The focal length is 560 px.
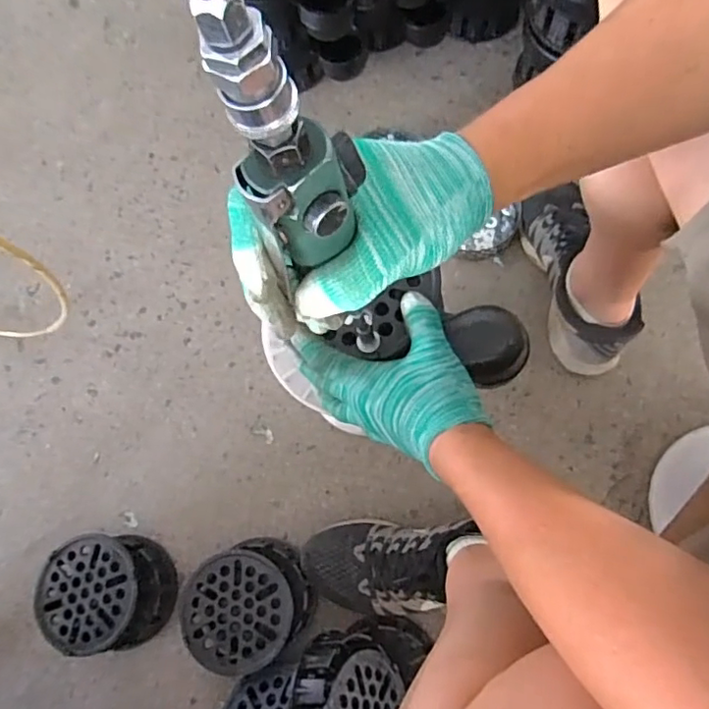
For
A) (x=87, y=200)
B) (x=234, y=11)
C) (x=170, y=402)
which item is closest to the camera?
(x=234, y=11)

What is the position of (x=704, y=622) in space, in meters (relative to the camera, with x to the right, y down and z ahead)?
(0.139, 0.106, 0.222)

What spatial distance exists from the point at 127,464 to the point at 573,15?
76.7 centimetres

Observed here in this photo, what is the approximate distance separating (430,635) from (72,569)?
0.44 metres

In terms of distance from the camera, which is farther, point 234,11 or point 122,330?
point 122,330

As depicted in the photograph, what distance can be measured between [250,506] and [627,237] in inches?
21.28

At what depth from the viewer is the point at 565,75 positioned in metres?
0.28

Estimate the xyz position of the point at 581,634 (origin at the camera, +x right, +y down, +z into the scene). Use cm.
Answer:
(10.1, 12.4, 24.7)

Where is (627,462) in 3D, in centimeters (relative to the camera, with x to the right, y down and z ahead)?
(34.6, 13.7, 71.0)

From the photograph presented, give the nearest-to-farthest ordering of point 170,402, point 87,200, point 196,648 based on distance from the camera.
point 196,648 < point 170,402 < point 87,200

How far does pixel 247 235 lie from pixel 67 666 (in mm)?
683

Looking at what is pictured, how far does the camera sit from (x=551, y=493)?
318 mm

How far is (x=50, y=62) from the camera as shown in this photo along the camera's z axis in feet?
3.16

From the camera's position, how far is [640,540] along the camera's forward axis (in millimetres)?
278

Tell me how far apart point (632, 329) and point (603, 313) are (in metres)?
0.04

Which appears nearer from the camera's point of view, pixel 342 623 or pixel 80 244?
pixel 342 623

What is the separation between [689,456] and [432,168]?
23.39 inches

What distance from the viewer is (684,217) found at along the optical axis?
16.76 inches

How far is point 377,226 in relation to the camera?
0.27 metres

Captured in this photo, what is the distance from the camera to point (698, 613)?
0.23 m

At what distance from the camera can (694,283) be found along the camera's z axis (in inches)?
17.39

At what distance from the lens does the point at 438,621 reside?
67.5cm

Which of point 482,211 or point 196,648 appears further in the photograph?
point 196,648
